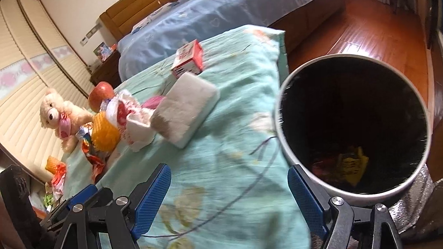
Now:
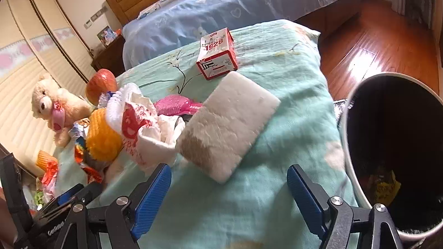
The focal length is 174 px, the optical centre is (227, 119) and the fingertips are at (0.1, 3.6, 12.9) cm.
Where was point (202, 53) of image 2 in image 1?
[175, 62]
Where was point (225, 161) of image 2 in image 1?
[178, 129]
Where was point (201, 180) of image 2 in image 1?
[169, 149]
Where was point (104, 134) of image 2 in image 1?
[105, 129]
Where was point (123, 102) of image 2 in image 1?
[117, 101]
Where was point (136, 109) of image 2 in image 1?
[126, 103]
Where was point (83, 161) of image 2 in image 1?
[89, 152]
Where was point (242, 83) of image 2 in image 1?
[190, 79]
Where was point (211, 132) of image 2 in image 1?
[170, 112]
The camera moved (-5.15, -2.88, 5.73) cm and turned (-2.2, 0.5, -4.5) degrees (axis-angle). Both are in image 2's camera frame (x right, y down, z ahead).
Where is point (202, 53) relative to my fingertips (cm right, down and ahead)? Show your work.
In image 1: (175, 62)
Lens distortion: too large to triangulate
Depth ≈ 22.8 cm
Right of the camera ≈ -3.6 cm
Down from the camera ≈ -9.1 cm
From the fingertips = (right, down, depth) - fingertips = (-3.6, -9.1, 22.8) - (0.1, 3.6, 12.9) = (-3.7, -12.7, 9.9) cm
If I closed now, would that point be between the fingertips? no
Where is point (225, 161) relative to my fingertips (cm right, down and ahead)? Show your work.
In image 1: (178, 129)
Lens distortion: small
Corrected for the turn = (178, 129) rotated by (2.2, -0.5, 4.5) degrees = (176, 118)
Shift in x = 176 - 225 = -49 px
Pixels from centre = 176 - 227 = -51 px
Depth = (focal length * move right - pixels from centre * move ahead) / shift = (174 * (-5.15) - (-51) * 5.73) / (-49) = (-896.1 - (-292.23)) / (-49) = -603.87 / (-49) = 12.3 cm
Right of the camera = (x - centre x) * depth / focal length = (225 - 227) * 12.3 / 174 = -0.1 cm
Down from the camera = (y - centre y) * depth / focal length = (161 - 119) * 12.3 / 174 = 3.0 cm
From the fingertips = (right, down, depth) - fingertips = (-0.1, 3.0, 12.3) - (0.1, 3.6, 12.9) = (-0.2, -0.6, -0.6) cm
If I closed now, would that point be between the fingertips? yes
